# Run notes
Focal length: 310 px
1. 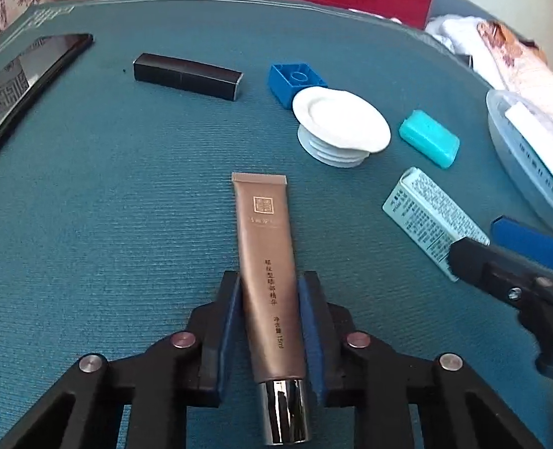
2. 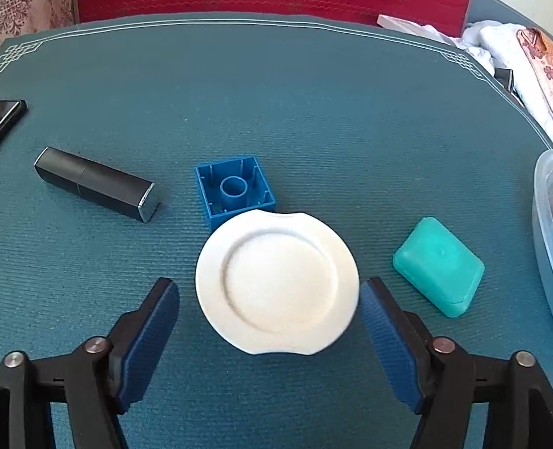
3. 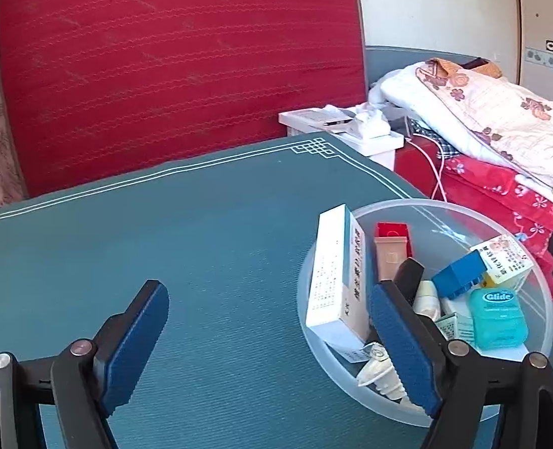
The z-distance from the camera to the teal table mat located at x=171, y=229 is 36 cm.
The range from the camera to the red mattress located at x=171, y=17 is 96 cm.
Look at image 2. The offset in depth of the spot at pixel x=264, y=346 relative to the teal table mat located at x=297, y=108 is -12 cm.
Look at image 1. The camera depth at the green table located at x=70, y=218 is 13 cm.
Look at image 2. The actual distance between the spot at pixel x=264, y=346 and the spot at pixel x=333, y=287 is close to 4 cm.
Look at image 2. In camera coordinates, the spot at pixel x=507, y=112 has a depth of 31 cm.
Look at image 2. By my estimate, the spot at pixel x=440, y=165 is 21 cm from the camera.
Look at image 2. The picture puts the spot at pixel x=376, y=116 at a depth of 23 cm.
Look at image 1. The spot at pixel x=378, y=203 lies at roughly 18 cm from the camera.
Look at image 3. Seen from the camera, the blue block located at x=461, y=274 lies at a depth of 19 cm.
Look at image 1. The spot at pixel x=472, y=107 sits 32 cm from the camera.
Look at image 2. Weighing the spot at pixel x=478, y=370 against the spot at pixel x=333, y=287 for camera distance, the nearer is the spot at pixel x=478, y=370.
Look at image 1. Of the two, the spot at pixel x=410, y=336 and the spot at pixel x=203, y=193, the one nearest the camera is the spot at pixel x=410, y=336.
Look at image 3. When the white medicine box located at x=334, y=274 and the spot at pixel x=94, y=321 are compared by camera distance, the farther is the spot at pixel x=94, y=321.
